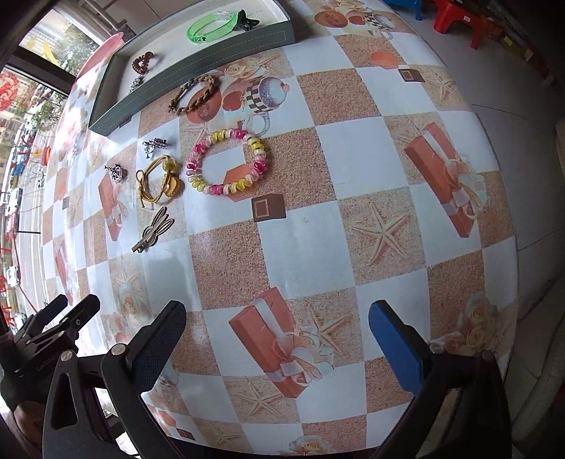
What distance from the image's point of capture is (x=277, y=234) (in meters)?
0.166

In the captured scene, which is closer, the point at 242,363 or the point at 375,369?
the point at 375,369

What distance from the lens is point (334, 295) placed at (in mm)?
157

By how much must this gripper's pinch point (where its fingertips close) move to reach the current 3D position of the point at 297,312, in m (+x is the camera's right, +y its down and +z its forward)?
(0.015, 0.019, 0.032)

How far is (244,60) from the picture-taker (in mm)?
179

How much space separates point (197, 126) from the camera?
184 mm

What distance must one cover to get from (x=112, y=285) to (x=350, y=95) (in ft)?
1.065

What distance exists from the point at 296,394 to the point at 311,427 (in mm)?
50

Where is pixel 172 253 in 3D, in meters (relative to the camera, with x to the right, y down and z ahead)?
(-0.096, 0.011, 0.184)

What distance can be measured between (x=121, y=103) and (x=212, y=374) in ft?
1.063

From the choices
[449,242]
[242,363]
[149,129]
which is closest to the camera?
[449,242]

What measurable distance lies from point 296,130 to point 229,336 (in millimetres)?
185

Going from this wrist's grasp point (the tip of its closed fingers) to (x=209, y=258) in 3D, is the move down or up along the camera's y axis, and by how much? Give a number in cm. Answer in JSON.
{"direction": "up", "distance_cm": 2.2}

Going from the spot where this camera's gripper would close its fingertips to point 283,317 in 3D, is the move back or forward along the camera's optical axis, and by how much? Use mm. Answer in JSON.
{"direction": "forward", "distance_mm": 34}

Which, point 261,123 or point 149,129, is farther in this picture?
point 149,129

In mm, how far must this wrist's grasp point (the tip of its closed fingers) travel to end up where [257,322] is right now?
50

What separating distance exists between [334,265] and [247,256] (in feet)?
0.221

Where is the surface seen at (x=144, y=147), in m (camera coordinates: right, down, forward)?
(-0.152, -0.108, 0.198)

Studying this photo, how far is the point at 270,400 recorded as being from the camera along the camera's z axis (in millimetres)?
162

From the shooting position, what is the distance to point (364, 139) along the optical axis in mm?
155

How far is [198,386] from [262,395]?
6.7cm

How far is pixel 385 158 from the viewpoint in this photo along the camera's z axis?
0.151 metres

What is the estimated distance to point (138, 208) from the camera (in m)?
0.194

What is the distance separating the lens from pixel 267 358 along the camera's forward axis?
16.4 cm

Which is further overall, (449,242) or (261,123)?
(261,123)

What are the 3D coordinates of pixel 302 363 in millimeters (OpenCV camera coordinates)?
(21, 101, 159)

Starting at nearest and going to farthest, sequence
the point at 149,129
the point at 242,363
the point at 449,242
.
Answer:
the point at 449,242 < the point at 242,363 < the point at 149,129
